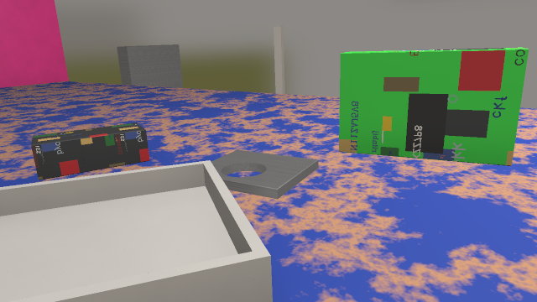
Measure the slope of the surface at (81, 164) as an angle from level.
approx. 90 degrees

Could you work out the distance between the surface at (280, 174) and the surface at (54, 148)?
approx. 21.8 centimeters

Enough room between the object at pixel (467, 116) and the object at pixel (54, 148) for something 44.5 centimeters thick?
no

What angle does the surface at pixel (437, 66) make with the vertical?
approx. 0 degrees

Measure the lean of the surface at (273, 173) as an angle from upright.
approx. 90 degrees

